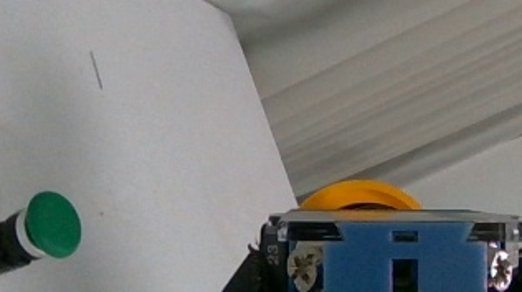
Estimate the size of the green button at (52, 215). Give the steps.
Physical span ≈ 3.5 cm
Edge pixels: (52, 192), (52, 256)
Span in the image = 256 - 192 = 64 px
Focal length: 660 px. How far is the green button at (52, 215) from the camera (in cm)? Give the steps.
Depth = focal length × physical span / span in the image = 660 × 3.5 / 64 = 36.1 cm
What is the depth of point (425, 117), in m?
1.37
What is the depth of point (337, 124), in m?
1.25
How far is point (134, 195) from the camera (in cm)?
56.8
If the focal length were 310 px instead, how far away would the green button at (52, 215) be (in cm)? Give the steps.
Depth = focal length × physical span / span in the image = 310 × 3.5 / 64 = 17.0 cm
